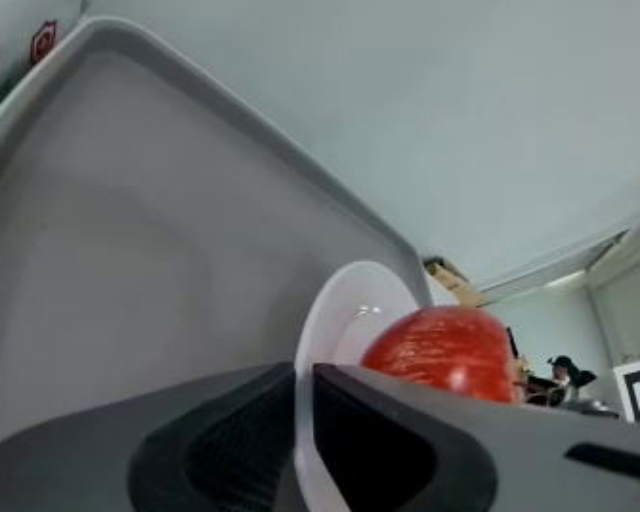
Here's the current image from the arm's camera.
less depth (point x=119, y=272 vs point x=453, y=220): Point x=119, y=272
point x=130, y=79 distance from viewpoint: 11.0 centimeters
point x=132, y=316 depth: 9.1 centimeters
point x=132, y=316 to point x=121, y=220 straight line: 3.7 centimeters
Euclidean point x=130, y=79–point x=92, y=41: 2.7 centimeters
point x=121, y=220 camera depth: 9.6 centimeters
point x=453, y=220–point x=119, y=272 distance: 75.6 centimeters
